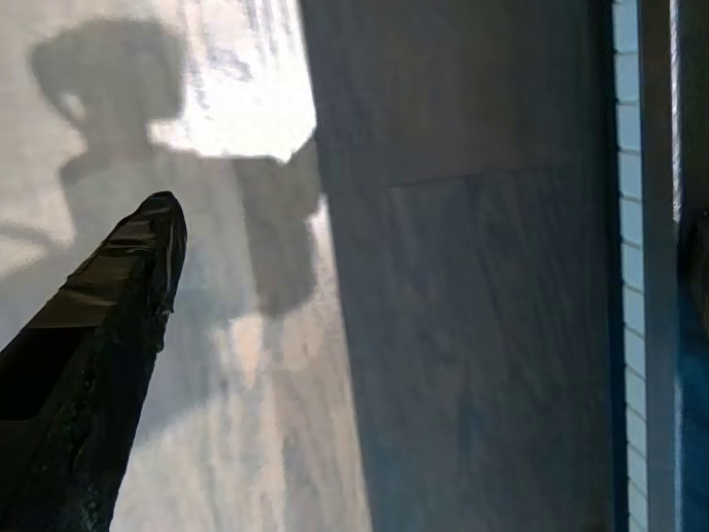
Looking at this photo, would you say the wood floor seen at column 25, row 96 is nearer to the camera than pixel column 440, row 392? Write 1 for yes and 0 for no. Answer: 1
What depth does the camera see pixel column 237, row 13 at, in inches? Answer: 14.3 inches
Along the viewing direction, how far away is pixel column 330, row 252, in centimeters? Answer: 40.5 centimeters
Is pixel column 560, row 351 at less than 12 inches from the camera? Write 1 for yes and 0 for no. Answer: 0
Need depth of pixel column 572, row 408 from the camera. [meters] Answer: 0.457 meters
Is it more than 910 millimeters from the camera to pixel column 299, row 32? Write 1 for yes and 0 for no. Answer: 0
